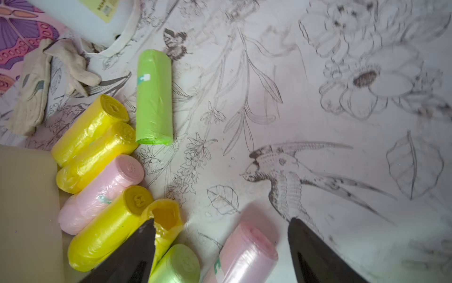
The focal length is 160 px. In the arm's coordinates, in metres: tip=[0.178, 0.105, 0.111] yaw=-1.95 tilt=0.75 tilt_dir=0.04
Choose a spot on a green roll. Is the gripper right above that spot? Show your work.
Green roll: at (154, 95)
Where the gripper would land: (254, 202)
Gap right in the picture ≈ -0.128 m
Gap up in the picture ≈ 0.132 m
Picture right, in the arm's axes = (cos(yaw), sin(yaw)) = (cos(-1.95), sin(-1.95)) = (-0.370, -0.929)
Picture up, in the arm's axes = (-sin(yaw), cos(yaw)) = (0.929, -0.370)
Move = gap right * picture right + gap up * picture up = -0.128 * (-0.370, -0.929) + 0.132 * (0.929, -0.370) = (0.170, 0.070) m
New position = tip + move = (0.178, 0.105) + (0.170, 0.070) = (0.348, 0.175) m
Distance to move = sqrt(0.170^2 + 0.070^2) = 0.184 m
Lined up (within 0.02 m)? 0.184 >= 0.02, so no
